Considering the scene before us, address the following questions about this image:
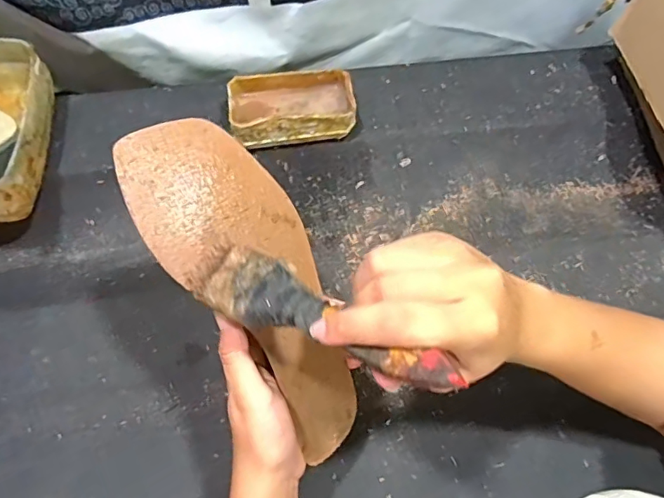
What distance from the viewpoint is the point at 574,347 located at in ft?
0.947

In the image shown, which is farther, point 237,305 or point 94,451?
point 94,451

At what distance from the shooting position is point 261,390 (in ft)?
0.967

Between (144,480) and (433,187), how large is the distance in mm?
388

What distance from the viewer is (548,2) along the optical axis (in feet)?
2.478

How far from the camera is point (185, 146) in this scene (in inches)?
11.82

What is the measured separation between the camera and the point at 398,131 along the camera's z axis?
550 millimetres

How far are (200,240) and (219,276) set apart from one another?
0.031 metres

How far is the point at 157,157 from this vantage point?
0.293 meters

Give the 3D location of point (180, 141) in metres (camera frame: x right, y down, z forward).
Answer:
(-0.089, -0.063, 0.300)

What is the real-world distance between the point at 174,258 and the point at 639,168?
51.9 centimetres

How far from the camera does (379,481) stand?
0.411m

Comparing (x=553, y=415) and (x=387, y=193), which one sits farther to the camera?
(x=387, y=193)

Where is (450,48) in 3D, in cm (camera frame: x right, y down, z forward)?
(19.5, -33.0, 84.0)

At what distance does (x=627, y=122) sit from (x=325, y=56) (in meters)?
0.445

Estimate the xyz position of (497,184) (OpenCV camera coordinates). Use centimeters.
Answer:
(18.1, -7.0, 55.7)

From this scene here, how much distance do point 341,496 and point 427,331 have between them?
25.8cm

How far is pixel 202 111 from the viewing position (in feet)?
1.801

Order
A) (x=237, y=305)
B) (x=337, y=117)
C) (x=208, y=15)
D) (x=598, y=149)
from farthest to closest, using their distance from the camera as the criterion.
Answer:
(x=208, y=15), (x=598, y=149), (x=337, y=117), (x=237, y=305)

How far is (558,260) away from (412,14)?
47.7 cm

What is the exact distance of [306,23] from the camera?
717 mm

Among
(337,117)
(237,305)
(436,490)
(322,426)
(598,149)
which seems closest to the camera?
(237,305)

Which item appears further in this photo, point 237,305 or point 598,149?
point 598,149
